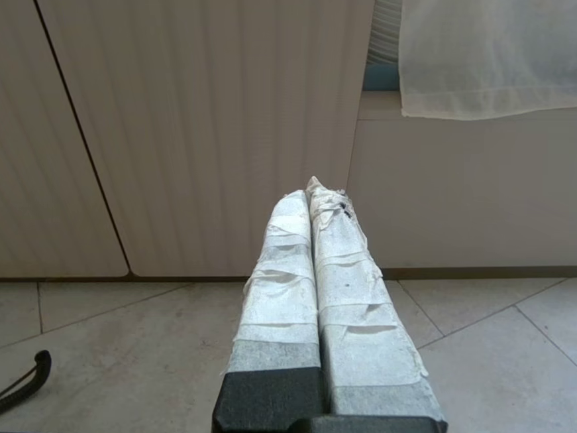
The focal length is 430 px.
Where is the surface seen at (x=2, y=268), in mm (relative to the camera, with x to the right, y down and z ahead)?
(-581, 106, 838)

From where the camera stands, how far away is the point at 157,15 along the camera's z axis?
0.523 meters

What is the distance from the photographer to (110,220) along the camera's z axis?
75.9cm

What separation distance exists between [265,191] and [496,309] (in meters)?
0.545

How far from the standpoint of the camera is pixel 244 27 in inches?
21.23

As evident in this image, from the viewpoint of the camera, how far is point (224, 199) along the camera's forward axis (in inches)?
28.86

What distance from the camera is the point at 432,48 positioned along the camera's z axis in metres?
0.631

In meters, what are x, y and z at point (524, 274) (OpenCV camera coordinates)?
(0.515, 0.126, 0.939)

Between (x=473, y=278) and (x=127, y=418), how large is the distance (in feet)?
2.444

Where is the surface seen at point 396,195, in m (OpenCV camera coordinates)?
(0.191, -0.036, 0.764)

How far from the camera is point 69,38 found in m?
0.535

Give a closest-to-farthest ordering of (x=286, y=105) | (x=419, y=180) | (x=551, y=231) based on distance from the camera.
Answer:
1. (x=286, y=105)
2. (x=419, y=180)
3. (x=551, y=231)

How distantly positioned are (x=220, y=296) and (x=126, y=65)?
502 mm

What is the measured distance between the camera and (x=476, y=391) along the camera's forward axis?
2.500ft

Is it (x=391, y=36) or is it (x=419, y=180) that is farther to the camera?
(x=419, y=180)

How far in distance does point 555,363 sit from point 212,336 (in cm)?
65.3

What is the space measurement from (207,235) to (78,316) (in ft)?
1.075

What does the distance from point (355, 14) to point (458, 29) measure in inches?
6.99

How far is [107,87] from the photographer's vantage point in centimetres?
58.4

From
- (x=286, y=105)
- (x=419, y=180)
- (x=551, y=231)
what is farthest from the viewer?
(x=551, y=231)

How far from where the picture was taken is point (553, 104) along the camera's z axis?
65.8 centimetres

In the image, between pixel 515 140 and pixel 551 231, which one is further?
pixel 551 231

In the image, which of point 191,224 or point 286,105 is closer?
point 286,105
